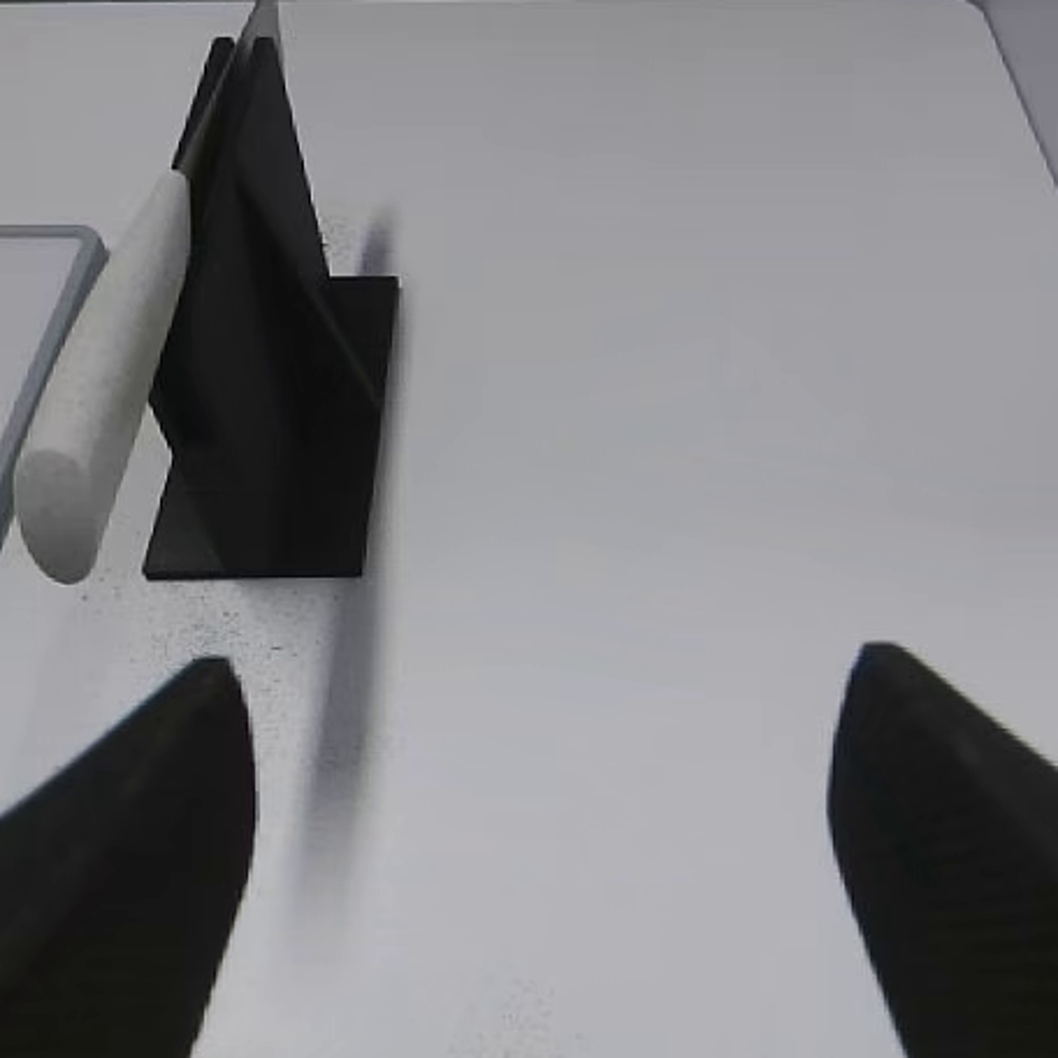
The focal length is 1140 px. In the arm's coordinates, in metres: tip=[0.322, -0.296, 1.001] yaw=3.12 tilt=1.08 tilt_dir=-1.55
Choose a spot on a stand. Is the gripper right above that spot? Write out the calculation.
Stand: pixel (279, 367)
Where the gripper would land: below the image
Error right in the image ≈ -0.102 m
Error up in the image ≈ 0.229 m
Image right, in the arm's axes = (cos(yaw), sin(yaw)) = (cos(3.12), sin(3.12)) = (-1.000, 0.022)
Image up, in the arm's axes = (-sin(yaw), cos(yaw)) = (-0.022, -1.000)
Move = error right × image right + error up × image up = -0.102 × (-1.000, 0.022) + 0.229 × (-0.022, -1.000) = (0.097, -0.231) m
Target = tip + move = (0.322, -0.296) + (0.097, -0.231) = (0.419, -0.527) m
Distance to move = √(0.097² + (-0.231)²) = 0.251 m
Lined up (within 0.02 m)? 0.251 ≥ 0.02, so no
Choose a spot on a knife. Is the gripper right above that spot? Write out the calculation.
Knife: pixel (105, 390)
Where the gripper would land: below the image
Error right in the image ≈ -0.108 m
Error up in the image ≈ 0.133 m
Image right, in the arm's axes = (cos(yaw), sin(yaw)) = (cos(3.12), sin(3.12)) = (-1.000, 0.022)
Image up, in the arm's axes = (-sin(yaw), cos(yaw)) = (-0.022, -1.000)
Move = error right × image right + error up × image up = -0.108 × (-1.000, 0.022) + 0.133 × (-0.022, -1.000) = (0.105, -0.135) m
Target = tip + move = (0.322, -0.296) + (0.105, -0.135) = (0.427, -0.431) m
Distance to move = √(0.105² + (-0.135)²) = 0.171 m
Lined up (within 0.02 m)? 0.171 ≥ 0.02, so no
